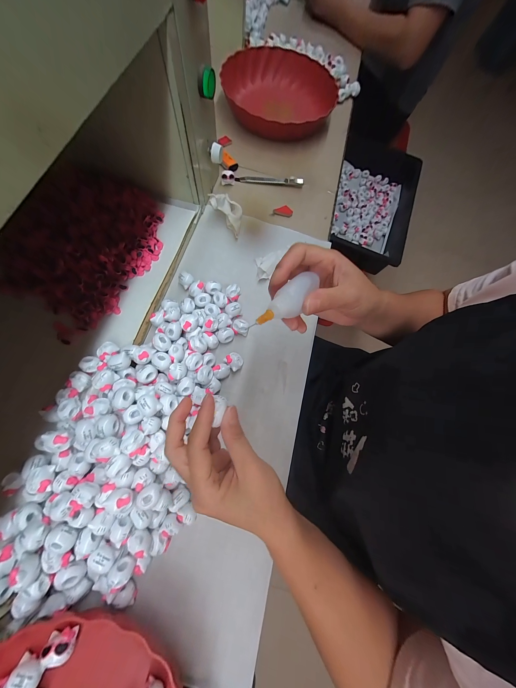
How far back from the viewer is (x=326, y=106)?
1.670ft

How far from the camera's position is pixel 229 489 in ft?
0.543

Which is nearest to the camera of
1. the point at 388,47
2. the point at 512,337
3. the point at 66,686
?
the point at 512,337

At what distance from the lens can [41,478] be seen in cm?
23.0

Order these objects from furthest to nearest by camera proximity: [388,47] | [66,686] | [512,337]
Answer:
1. [388,47]
2. [66,686]
3. [512,337]

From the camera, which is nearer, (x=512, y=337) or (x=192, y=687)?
(x=512, y=337)

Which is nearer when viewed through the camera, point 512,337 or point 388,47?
point 512,337

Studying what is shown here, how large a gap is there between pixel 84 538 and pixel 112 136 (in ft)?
1.609

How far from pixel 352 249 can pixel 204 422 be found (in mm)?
619

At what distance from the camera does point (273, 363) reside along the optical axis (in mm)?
337

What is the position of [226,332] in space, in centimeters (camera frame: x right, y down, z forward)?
(-4.7, -1.7, 32.7)

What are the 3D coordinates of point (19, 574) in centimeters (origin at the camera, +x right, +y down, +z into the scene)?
(-21.6, 20.9, 20.3)

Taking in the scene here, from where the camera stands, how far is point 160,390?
0.276 metres

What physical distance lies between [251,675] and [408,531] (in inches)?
9.91

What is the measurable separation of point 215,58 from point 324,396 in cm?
89.6

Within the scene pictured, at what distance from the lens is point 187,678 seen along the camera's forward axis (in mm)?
230

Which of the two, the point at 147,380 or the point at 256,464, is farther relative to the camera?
the point at 147,380

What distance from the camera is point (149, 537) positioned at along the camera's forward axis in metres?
0.247

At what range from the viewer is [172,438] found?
0.186 metres

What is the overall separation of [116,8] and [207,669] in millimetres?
678

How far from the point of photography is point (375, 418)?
241 millimetres

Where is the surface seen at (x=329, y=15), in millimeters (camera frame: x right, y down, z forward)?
(172, -795, 541)

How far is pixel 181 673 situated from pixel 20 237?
55.6 centimetres
